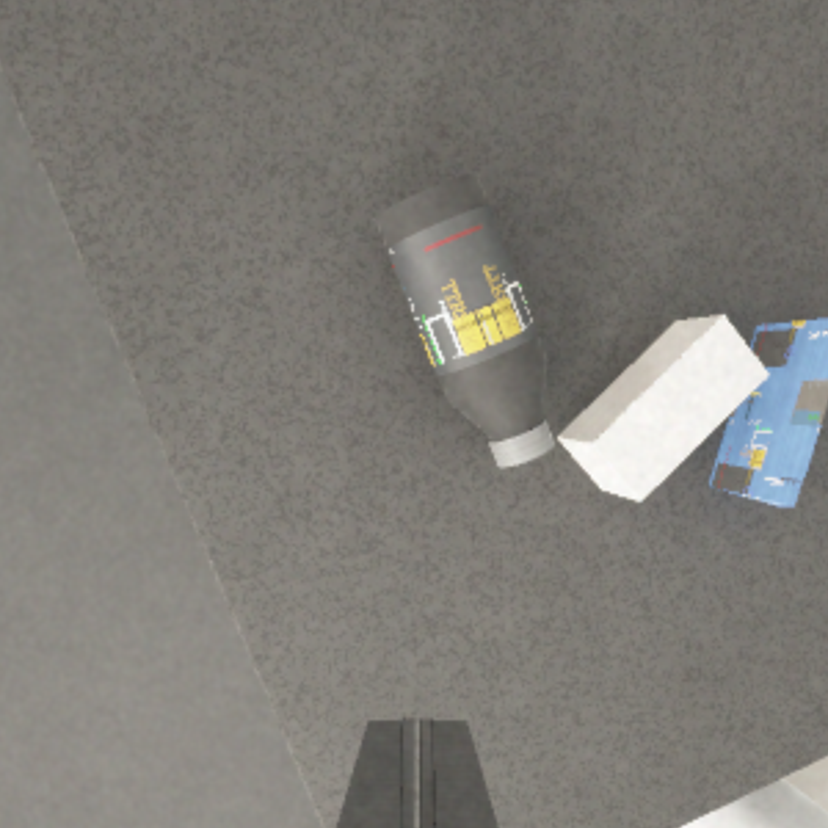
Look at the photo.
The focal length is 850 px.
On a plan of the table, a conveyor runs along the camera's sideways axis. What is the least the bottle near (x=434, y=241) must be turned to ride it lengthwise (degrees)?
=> Around 67°.
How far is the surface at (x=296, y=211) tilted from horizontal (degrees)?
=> Around 0°.
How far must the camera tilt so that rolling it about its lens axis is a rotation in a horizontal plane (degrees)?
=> Around 11°.
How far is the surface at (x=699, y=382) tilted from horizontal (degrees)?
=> Around 0°.
